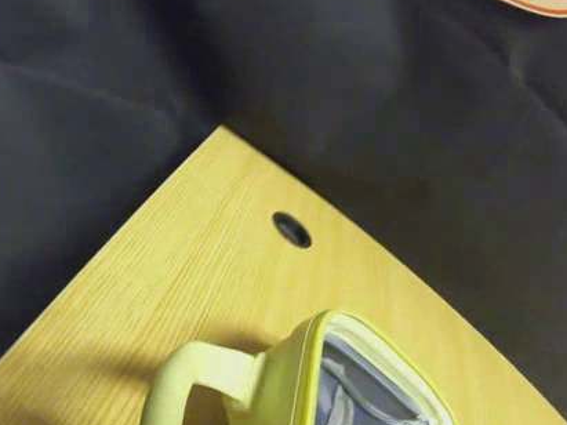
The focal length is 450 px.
* **estimated depth of the lid handle at (175, 392):** 14.0 cm.
* **camera depth of point (162, 417):** 12.5 cm.
* **camera depth of point (451, 20):** 48.0 cm.
* **point (53, 342) distance to camera:** 22.5 cm.
* **the lid handle at (175, 392) ↔ point (309, 356) distance:** 9.2 cm.
* **point (217, 50) distance from lens:** 55.8 cm.
* **point (309, 356) camera distance:** 21.6 cm.
* **depth reading for point (466, 169):** 57.8 cm.
